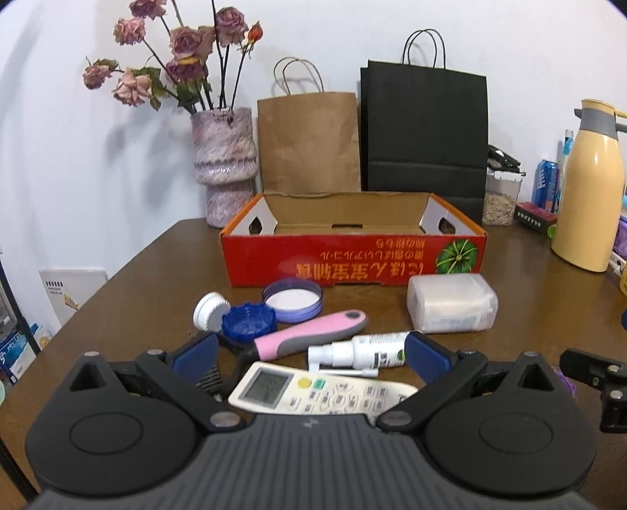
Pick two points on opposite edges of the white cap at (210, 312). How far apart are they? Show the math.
Actual size ≈ 2.8 cm
Opposite edges: (195, 305), (222, 317)
Size in the image = √((222 - 195)² + (317 - 305)²) = 30 px
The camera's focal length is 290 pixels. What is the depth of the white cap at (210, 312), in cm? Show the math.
Depth = focal length × actual size / size in the image = 290 × 2.8 / 30 = 27.1 cm
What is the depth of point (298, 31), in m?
0.50
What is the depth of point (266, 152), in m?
0.59
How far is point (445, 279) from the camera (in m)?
0.29
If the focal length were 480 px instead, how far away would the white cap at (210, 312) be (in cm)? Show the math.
Depth = focal length × actual size / size in the image = 480 × 2.8 / 30 = 44.8 cm
